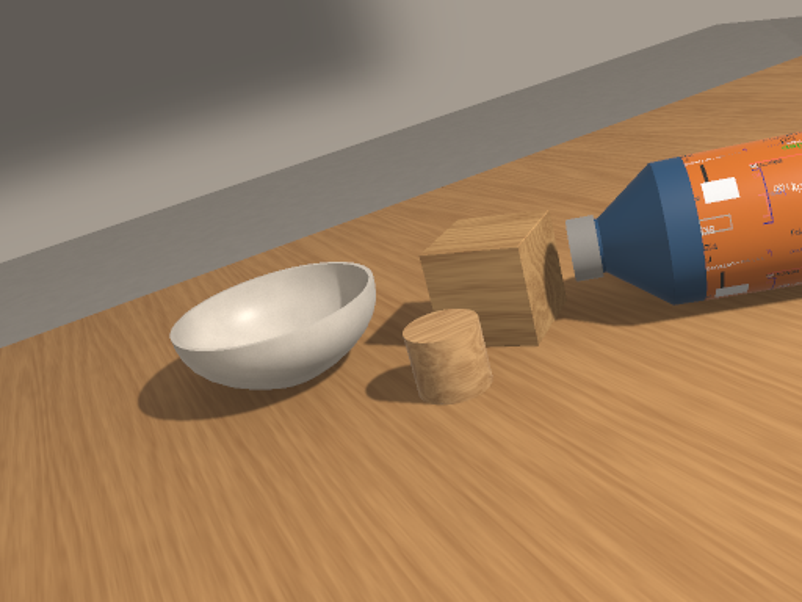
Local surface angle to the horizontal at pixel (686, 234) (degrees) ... 74°
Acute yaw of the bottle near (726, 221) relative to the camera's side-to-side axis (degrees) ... 9°
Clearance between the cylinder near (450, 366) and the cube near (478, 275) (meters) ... 0.020 m
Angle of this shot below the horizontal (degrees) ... 20°
